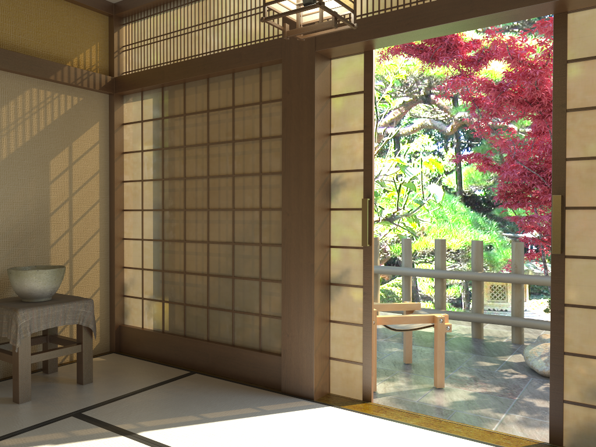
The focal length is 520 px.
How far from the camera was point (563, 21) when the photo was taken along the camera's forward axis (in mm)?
2644

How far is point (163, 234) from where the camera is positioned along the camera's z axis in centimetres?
423

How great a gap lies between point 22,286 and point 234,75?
2047 mm

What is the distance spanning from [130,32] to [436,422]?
3.86 m

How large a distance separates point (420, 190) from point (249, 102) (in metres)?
5.88

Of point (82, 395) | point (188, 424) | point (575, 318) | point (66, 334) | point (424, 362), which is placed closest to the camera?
point (575, 318)

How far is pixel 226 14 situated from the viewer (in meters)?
3.81

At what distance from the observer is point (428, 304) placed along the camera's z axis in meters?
9.01

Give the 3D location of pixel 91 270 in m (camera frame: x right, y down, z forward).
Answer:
(-1.74, 0.40, 4.35)

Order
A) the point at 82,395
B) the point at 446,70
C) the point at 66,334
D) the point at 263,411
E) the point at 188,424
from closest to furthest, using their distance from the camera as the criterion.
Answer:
1. the point at 188,424
2. the point at 263,411
3. the point at 82,395
4. the point at 66,334
5. the point at 446,70

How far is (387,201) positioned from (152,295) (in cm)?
568

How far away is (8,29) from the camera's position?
12.4 ft

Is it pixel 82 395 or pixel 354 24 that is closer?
pixel 354 24

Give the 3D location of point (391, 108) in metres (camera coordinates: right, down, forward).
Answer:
(1.65, -2.03, 9.12)

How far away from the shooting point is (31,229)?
3923mm

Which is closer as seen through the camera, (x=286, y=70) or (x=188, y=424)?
(x=188, y=424)

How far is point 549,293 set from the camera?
327 inches

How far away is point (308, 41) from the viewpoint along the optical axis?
3.30 meters

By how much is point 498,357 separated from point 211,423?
2.92 metres

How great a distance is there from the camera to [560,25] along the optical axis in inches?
104

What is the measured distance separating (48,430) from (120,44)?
315 centimetres

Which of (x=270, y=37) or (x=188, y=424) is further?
(x=270, y=37)

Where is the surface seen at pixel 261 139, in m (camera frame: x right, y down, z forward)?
(-0.26, -0.59, 3.63)
